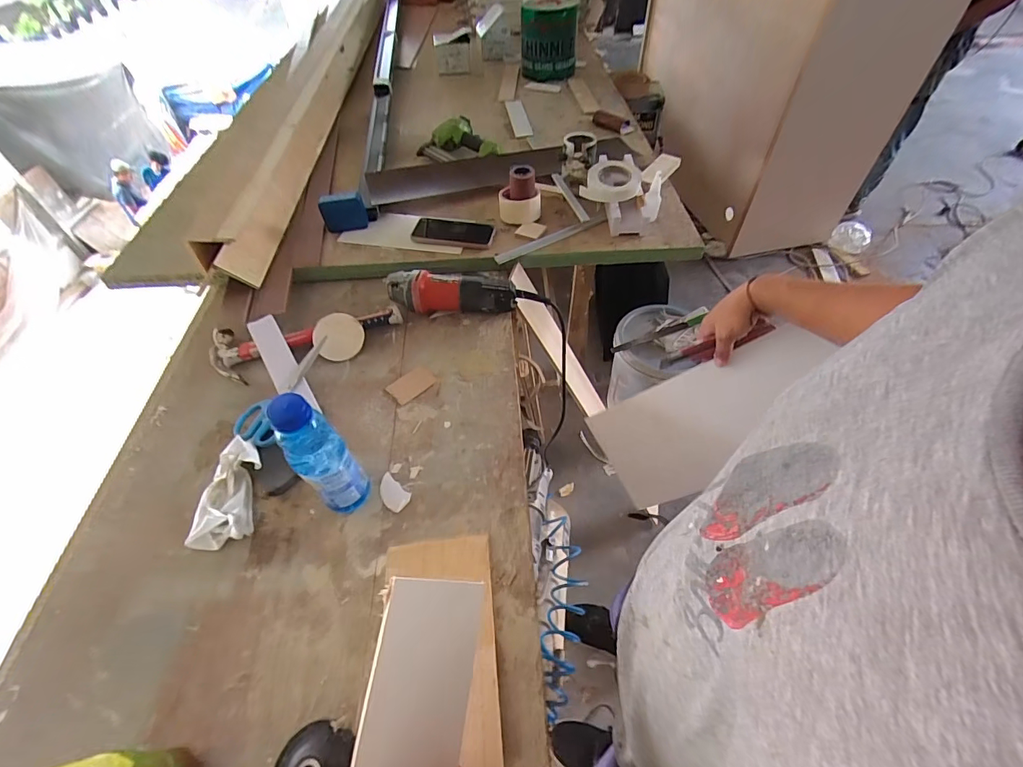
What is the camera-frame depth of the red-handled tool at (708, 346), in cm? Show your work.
Opposite edges: (660, 367), (773, 324)
Actual size across the view ≈ 18.0 cm
Size in pixels = √((773 − 660)² + (367 − 324)²) = 121 px
Focal length ≈ 440 px
Depth = focal length × actual size / size in pixels = 440 × 18.0 / 121 = 65.5 cm
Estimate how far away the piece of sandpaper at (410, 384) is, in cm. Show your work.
Opposite edges: (392, 398), (431, 372)
Actual size across the view ≈ 7.8 cm
Size in pixels = √((431 − 392)² + (398 − 372)²) = 47 px
Depth = focal length × actual size / size in pixels = 440 × 7.8 / 47 = 73.0 cm
